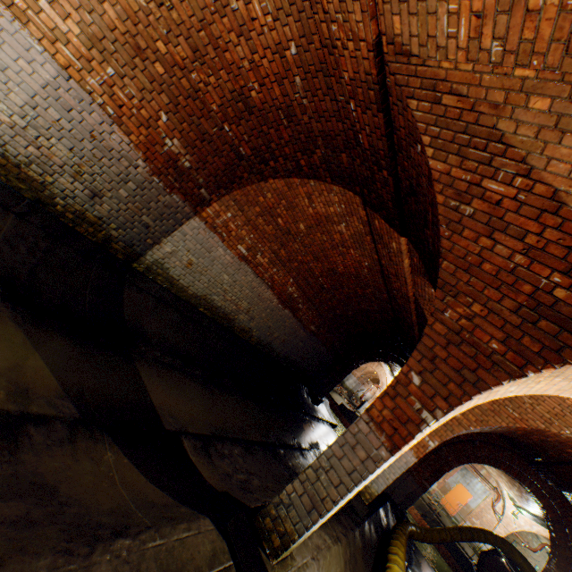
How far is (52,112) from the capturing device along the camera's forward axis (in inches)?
147

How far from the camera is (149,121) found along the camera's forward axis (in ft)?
14.2

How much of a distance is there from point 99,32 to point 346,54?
3036mm

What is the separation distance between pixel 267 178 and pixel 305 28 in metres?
2.51

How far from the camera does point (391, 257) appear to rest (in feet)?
19.7

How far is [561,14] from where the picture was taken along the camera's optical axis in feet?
5.53

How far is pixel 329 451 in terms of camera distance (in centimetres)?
303

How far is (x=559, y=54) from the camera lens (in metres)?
1.81

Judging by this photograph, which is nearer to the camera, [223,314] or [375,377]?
[223,314]

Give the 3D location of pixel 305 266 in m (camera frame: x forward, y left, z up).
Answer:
(8.03, -0.54, 0.54)

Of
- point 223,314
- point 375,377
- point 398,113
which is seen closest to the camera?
point 398,113

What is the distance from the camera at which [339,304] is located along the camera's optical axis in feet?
32.9

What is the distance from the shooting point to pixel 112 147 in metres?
4.29

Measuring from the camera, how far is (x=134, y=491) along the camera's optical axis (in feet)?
8.90

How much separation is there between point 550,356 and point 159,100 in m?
5.54

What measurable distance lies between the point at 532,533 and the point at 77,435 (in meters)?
37.9

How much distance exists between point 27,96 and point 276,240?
15.5 feet

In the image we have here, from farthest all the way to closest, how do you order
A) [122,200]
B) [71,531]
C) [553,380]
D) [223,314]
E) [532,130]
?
1. [223,314]
2. [122,200]
3. [553,380]
4. [532,130]
5. [71,531]

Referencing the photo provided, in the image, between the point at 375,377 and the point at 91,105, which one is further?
the point at 375,377

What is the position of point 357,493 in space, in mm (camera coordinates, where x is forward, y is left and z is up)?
(6746, -1697, -4901)

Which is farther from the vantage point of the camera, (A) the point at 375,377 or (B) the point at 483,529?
(A) the point at 375,377

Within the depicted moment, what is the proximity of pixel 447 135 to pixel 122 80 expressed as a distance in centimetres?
416

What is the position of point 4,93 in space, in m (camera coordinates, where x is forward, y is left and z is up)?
(3.44, 3.38, 2.31)
